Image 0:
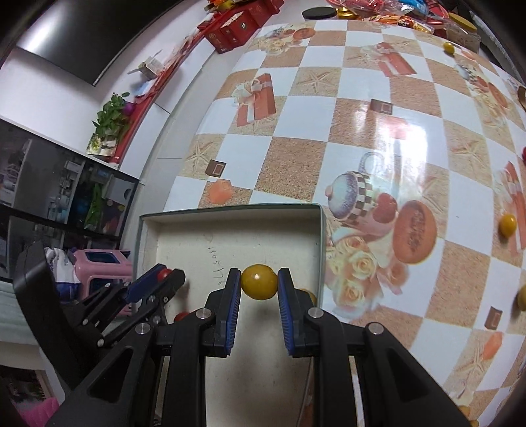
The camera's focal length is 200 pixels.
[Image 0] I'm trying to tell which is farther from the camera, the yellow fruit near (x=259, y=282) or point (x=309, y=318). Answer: yellow fruit near (x=259, y=282)
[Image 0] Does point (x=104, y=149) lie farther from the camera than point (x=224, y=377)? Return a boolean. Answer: true
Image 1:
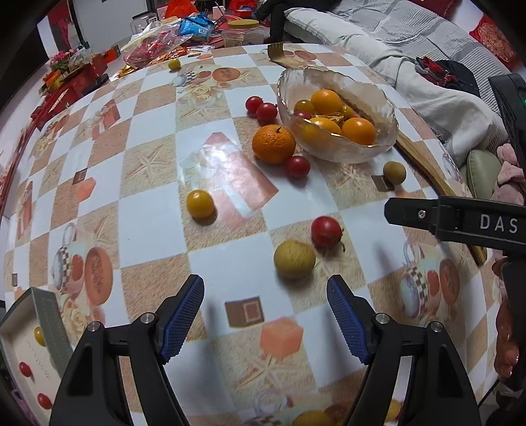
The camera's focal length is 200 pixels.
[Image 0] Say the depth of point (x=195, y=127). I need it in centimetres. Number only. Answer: 119
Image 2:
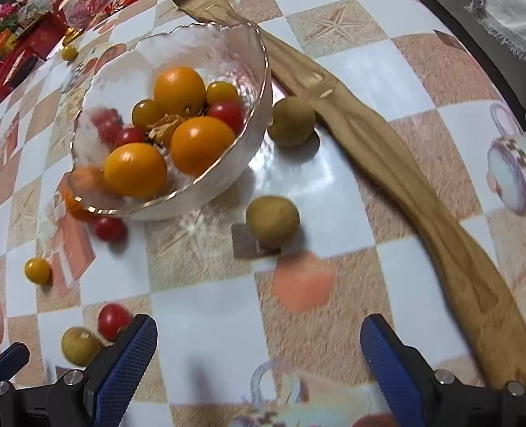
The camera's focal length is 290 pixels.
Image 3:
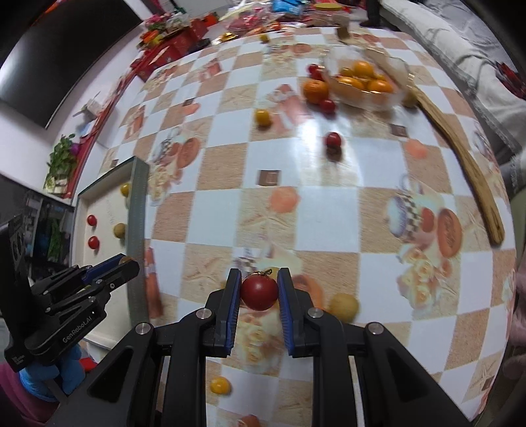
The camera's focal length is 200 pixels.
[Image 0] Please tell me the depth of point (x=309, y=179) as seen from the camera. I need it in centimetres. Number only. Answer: 18
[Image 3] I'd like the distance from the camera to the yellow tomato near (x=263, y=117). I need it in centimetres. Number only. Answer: 23
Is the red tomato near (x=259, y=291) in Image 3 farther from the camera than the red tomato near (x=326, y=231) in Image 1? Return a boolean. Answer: false
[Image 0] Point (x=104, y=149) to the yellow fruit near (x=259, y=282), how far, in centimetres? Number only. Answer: 156
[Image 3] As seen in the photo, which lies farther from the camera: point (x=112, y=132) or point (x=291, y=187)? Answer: point (x=112, y=132)
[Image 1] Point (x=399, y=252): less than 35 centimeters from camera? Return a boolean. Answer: true
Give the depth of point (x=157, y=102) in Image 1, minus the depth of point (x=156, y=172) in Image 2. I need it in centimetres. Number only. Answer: 6
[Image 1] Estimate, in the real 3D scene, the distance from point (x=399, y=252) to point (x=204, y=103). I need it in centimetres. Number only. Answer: 27
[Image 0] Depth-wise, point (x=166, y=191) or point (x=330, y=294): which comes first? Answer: point (x=330, y=294)
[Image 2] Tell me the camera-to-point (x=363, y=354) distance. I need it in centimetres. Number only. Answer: 11
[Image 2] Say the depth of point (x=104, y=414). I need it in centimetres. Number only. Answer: 6
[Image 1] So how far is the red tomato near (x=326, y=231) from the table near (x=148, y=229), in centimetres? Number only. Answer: 14
